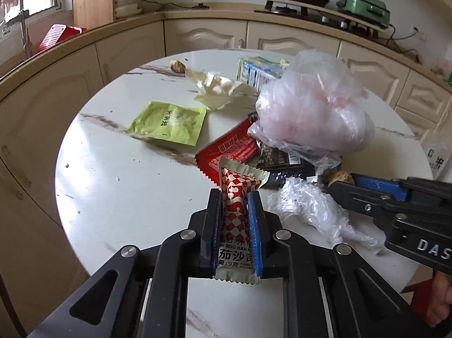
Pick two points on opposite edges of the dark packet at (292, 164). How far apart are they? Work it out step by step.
Actual size ≈ 5.7 cm
Opposite edges: (257, 164), (312, 165)
Size in pixels = √((312 - 257)² + (165 - 164)²) = 55 px
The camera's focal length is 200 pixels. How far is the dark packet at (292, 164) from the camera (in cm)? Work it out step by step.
Depth = focal length · actual size / size in pixels = 200 · 5.7 / 55 = 20.7 cm
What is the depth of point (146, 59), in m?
0.73
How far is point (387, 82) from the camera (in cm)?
70.4
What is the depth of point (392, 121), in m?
0.32
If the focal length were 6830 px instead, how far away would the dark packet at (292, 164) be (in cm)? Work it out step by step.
Depth = focal length · actual size / size in pixels = 6830 · 5.7 / 55 = 707.8 cm
